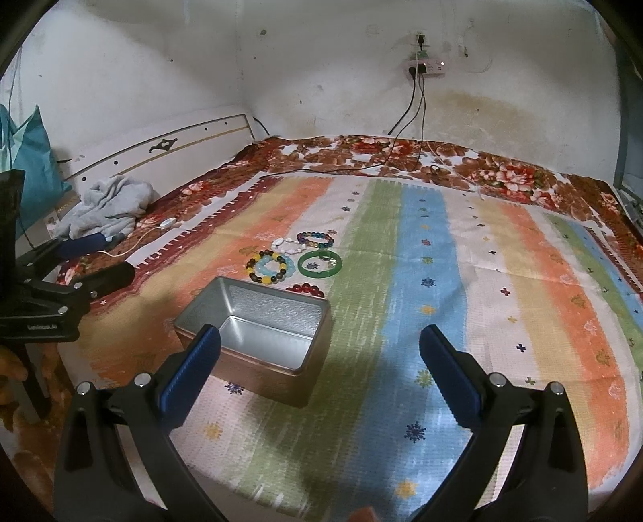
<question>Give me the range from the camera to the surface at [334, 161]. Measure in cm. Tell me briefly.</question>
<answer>The depth at the surface at [334, 161] is 92.8 centimeters.</answer>
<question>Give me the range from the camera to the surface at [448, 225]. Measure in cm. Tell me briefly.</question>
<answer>The depth at the surface at [448, 225] is 50.1 centimeters.</answer>
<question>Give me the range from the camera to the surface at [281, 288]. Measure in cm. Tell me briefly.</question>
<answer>The depth at the surface at [281, 288] is 37.0 centimeters.</answer>
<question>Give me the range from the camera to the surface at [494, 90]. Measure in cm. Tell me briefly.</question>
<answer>The depth at the surface at [494, 90] is 68.6 centimeters.</answer>
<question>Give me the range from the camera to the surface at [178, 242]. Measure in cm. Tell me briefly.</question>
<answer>The depth at the surface at [178, 242] is 49.6 centimeters.</answer>
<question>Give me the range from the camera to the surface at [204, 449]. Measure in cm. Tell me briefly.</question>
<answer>The depth at the surface at [204, 449] is 16.7 centimeters.</answer>
